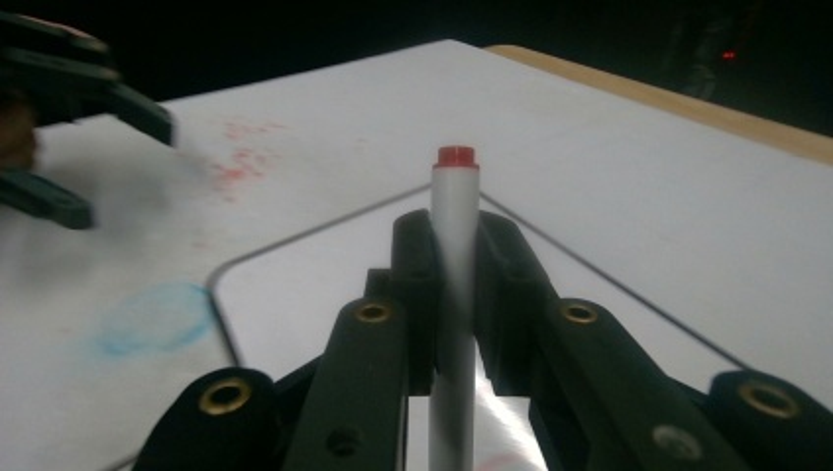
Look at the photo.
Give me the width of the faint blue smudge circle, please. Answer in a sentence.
In reality, the faint blue smudge circle is 4.9 cm wide.

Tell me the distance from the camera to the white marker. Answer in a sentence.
In this image, the depth of the white marker is roughly 9.0 cm.

